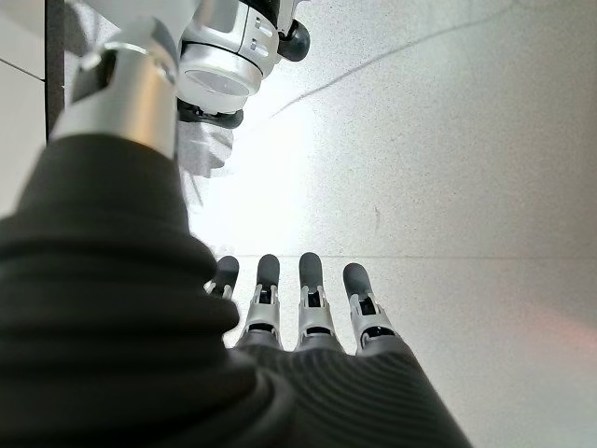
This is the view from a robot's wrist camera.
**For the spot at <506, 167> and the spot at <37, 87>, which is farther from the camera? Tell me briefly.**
The spot at <506, 167> is the farther one.

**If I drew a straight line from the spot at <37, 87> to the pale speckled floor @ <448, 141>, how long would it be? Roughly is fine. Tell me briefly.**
That's roughly 77 centimeters.

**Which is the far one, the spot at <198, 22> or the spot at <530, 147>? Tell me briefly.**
The farther one is the spot at <530, 147>.

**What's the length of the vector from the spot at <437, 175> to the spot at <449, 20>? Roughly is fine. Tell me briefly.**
32 centimeters

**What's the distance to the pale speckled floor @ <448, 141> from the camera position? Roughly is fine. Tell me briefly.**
Estimated at 66 centimeters.

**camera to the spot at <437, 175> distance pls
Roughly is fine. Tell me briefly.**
I'd say 67 centimeters.

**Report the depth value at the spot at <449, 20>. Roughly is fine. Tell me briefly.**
The camera is 62 centimeters from the spot at <449, 20>.

